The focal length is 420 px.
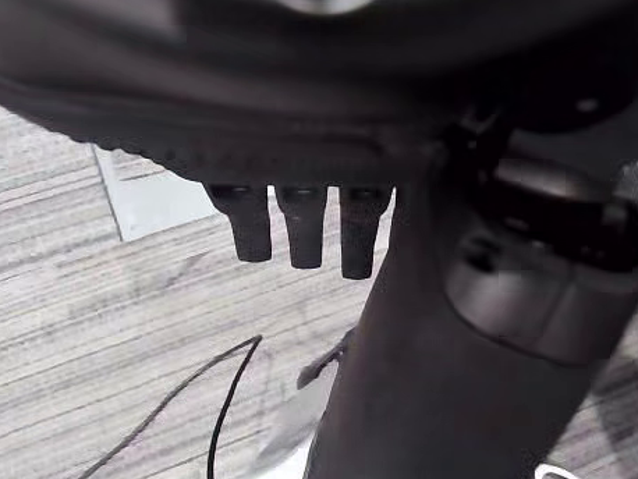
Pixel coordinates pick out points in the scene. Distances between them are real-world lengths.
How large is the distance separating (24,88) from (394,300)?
6.2 centimetres

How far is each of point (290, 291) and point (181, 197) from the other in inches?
8.03

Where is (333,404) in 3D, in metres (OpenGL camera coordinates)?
(0.004, -0.043, -0.104)

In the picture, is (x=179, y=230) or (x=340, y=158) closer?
(x=340, y=158)

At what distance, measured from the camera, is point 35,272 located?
0.615m

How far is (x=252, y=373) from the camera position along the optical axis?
57.6cm

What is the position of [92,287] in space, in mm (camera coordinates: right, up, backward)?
(-307, -68, -607)

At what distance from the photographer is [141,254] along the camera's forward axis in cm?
61.4

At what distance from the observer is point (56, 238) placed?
2.043 ft

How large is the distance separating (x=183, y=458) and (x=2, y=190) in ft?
1.469

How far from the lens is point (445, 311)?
0.225 feet

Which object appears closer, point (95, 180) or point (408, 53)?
point (408, 53)

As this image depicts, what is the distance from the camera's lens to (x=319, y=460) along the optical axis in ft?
0.381

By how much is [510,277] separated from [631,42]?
0.102ft

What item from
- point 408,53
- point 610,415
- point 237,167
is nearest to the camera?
point 408,53

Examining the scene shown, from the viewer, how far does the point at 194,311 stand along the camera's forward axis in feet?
1.955

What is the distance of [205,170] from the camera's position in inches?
3.11

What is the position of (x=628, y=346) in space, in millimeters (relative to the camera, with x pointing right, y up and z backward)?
(469, -160, -573)

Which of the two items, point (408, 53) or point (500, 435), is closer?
point (408, 53)

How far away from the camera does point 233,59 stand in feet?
0.166

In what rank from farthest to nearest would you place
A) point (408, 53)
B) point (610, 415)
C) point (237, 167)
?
point (610, 415) > point (237, 167) > point (408, 53)

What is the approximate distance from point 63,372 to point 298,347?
1.028ft

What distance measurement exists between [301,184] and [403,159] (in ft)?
0.078
